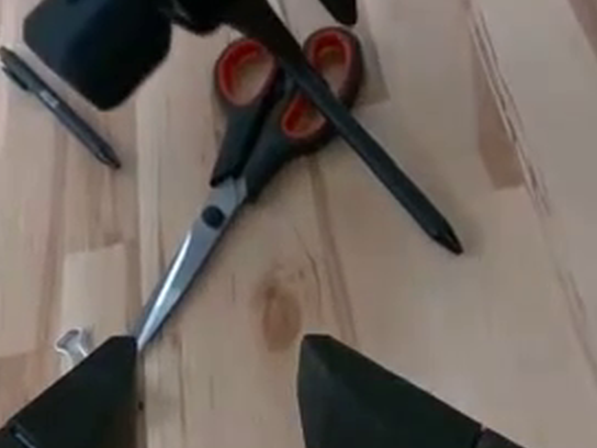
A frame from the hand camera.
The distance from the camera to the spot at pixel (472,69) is 0.358 m.
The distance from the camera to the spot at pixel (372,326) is 0.309 m.
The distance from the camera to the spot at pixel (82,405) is 0.076 m.
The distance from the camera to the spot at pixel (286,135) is 0.354 m.
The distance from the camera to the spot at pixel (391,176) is 0.325 m.
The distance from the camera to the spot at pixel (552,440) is 0.274 m.
